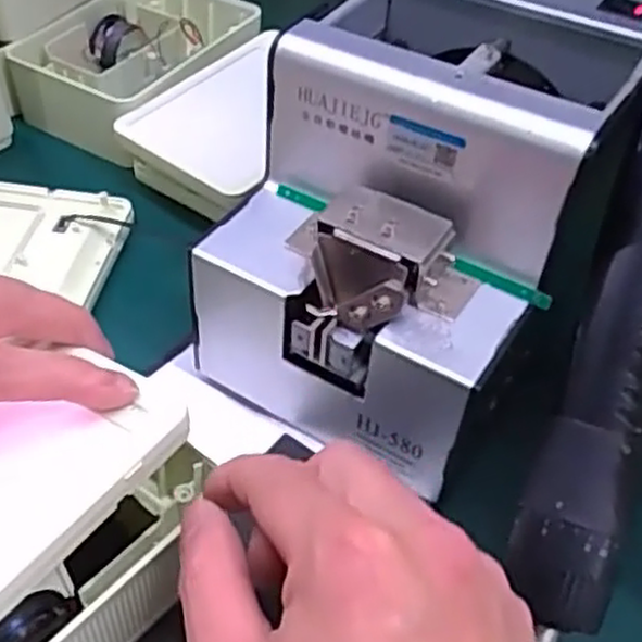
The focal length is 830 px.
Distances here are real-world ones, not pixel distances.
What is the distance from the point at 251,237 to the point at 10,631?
0.169m

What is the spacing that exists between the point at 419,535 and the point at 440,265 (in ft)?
0.435

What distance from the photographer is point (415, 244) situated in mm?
304

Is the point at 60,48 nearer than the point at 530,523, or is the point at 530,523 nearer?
the point at 530,523

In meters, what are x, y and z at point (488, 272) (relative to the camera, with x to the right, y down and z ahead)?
(0.063, -0.019, 0.322)

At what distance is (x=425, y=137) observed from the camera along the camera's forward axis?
12.00 inches

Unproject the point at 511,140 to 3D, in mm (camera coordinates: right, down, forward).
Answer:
(64, -62, 290)

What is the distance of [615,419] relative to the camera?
0.897 feet

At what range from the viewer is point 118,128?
0.454 m

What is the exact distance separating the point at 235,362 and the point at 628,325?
0.535ft

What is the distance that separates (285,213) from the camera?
343 millimetres

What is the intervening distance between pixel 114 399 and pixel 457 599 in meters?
0.128

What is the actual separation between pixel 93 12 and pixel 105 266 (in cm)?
21.8

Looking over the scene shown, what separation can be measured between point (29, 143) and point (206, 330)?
9.35 inches

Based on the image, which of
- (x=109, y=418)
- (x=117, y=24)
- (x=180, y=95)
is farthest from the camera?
(x=117, y=24)

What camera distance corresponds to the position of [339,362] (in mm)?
319

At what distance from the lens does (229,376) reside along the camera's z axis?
0.374 meters

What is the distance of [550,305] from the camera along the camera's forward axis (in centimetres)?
31.5

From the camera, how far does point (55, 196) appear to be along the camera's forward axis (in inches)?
17.88

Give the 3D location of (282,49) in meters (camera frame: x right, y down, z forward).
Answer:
(-0.015, -0.105, 0.318)

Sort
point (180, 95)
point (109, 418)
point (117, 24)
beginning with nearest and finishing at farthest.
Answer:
point (109, 418) < point (180, 95) < point (117, 24)

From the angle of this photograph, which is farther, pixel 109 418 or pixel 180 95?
pixel 180 95
